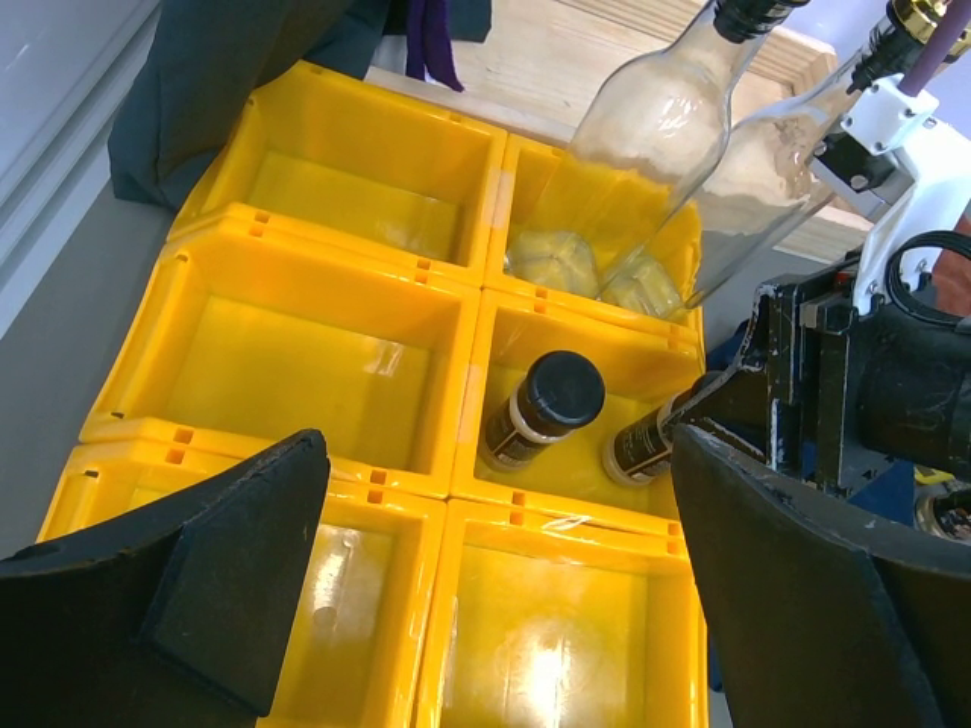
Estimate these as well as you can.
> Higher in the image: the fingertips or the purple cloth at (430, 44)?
the purple cloth at (430, 44)
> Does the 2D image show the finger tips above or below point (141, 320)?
below
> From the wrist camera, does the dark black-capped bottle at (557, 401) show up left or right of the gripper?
right
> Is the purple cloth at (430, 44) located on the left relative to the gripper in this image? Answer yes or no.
yes
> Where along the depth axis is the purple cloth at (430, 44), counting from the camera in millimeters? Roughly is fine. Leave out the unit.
387
